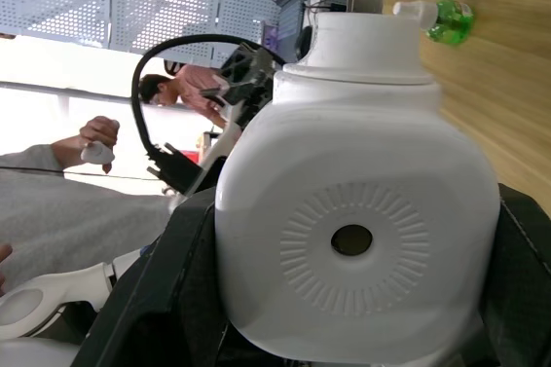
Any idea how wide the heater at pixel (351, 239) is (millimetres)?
55 mm

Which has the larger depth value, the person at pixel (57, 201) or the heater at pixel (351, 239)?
The person

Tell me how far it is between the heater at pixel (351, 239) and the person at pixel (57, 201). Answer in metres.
0.896 m

